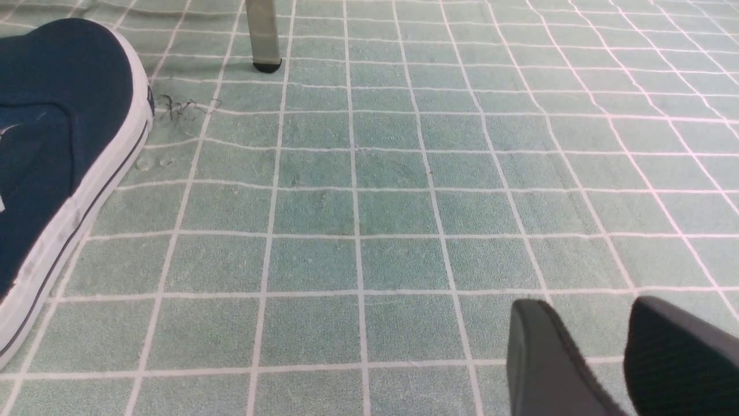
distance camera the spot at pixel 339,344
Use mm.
Approx. 250 millimetres
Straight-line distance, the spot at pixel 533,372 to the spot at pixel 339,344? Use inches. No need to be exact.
Approx. 7 inches
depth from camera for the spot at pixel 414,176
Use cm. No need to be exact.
Approx. 35 centimetres
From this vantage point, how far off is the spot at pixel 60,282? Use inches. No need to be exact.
Approx. 11 inches
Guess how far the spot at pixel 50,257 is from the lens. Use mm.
Approx. 256 millimetres
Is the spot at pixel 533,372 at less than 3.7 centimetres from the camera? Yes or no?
No
